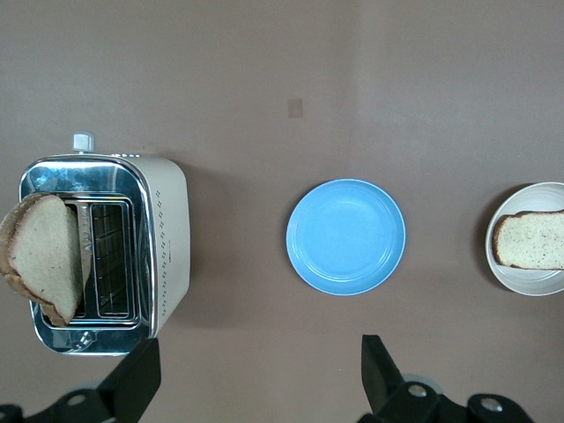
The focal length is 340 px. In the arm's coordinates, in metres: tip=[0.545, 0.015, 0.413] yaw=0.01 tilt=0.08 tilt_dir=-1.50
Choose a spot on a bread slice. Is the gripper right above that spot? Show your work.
Bread slice: pixel (40, 250)
Spot straight below the gripper: (277, 209)
Gap right in the picture ≈ -0.246 m
Gap up in the picture ≈ -0.004 m
Picture right, in the arm's axes = (cos(yaw), sin(yaw)) = (cos(0.01), sin(0.01)) = (1.000, 0.010)
Picture up, in the arm's axes = (-sin(yaw), cos(yaw)) = (-0.010, 1.000)
Move = gap right · picture right + gap up · picture up = -0.246 · (1.000, 0.010) + (-0.004) · (-0.010, 1.000) = (-0.246, -0.006) m
Goal = tip + move = (0.545, 0.015) + (-0.246, -0.006) = (0.299, 0.009) m
Distance to move = √((-0.246)² + (-0.006)²) = 0.246 m
Lined up (within 0.02 m)? 0.246 ≥ 0.02, so no
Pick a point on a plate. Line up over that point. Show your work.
Plate: pixel (345, 233)
Spot straight below the gripper: (277, 209)
Gap right in the picture ≈ 0.116 m
Gap up in the picture ≈ -0.044 m
Picture right, in the arm's axes = (cos(yaw), sin(yaw)) = (cos(0.01), sin(0.01)) = (1.000, 0.010)
Picture up, in the arm's axes = (-sin(yaw), cos(yaw)) = (-0.010, 1.000)
Move = gap right · picture right + gap up · picture up = 0.116 · (1.000, 0.010) + (-0.044) · (-0.010, 1.000) = (0.116, -0.043) m
Goal = tip + move = (0.545, 0.015) + (0.116, -0.043) = (0.661, -0.028) m
Distance to move = √(0.116² + (-0.043)²) = 0.124 m
Lined up already (within 0.02 m)? 0.124 ≥ 0.02, so no
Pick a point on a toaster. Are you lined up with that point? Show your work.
Toaster: pixel (128, 198)
Spot straight below the gripper: (277, 209)
Gap right in the picture ≈ -0.168 m
Gap up in the picture ≈ 0.045 m
Picture right, in the arm's axes = (cos(yaw), sin(yaw)) = (cos(0.01), sin(0.01)) = (1.000, 0.010)
Picture up, in the arm's axes = (-sin(yaw), cos(yaw)) = (-0.010, 1.000)
Move = gap right · picture right + gap up · picture up = -0.168 · (1.000, 0.010) + 0.045 · (-0.010, 1.000) = (-0.168, 0.043) m
Goal = tip + move = (0.545, 0.015) + (-0.168, 0.043) = (0.377, 0.058) m
Distance to move = √((-0.168)² + 0.043²) = 0.173 m
Lined up (within 0.02 m)? 0.173 ≥ 0.02, so no
